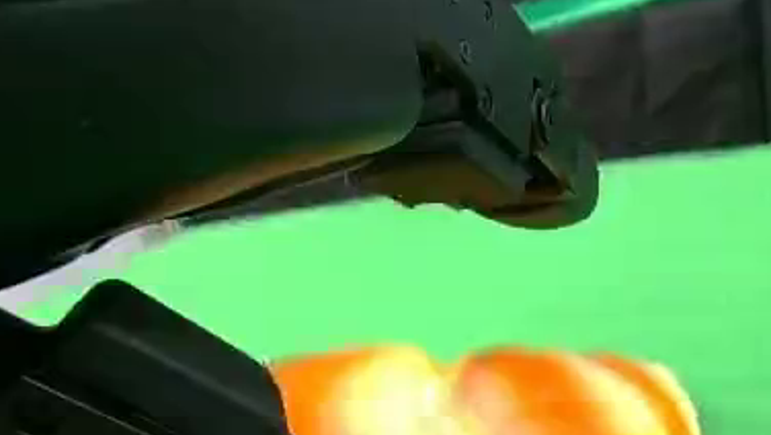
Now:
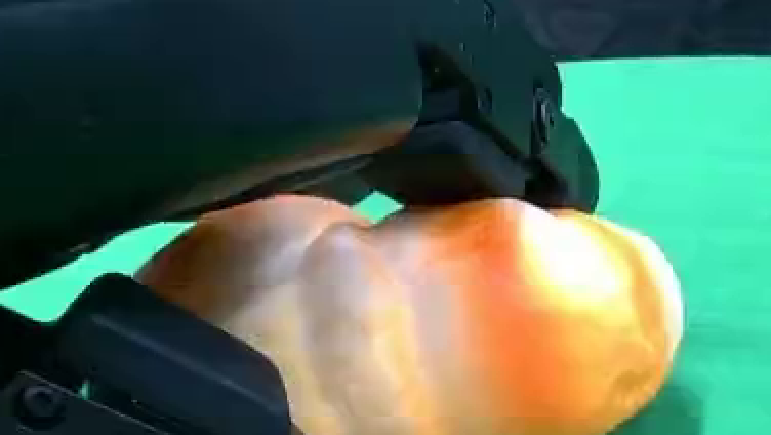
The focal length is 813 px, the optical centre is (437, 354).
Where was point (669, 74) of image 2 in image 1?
[619, 179]
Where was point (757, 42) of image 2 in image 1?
[694, 138]
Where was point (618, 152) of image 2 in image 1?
[584, 256]
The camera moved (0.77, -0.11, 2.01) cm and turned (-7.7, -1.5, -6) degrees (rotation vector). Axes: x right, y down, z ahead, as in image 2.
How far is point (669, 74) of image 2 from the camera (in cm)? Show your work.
Same point in image 1: (619, 179)
Lens distortion: small
Without the rotation = (619, 179) rotated by (7.7, 1.5, 6) degrees = (673, 82)
Shift in y = 82 - 74 = 8 px, too small to triangulate
Depth ≈ 45.0 cm
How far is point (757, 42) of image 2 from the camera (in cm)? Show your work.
Same point in image 1: (694, 138)
Lens distortion: small
Without the rotation = (694, 138) rotated by (7.7, 1.5, 6) degrees = (758, 45)
Shift in y = 45 - 42 = 3 px, too small to triangulate
Depth ≈ 81.6 cm
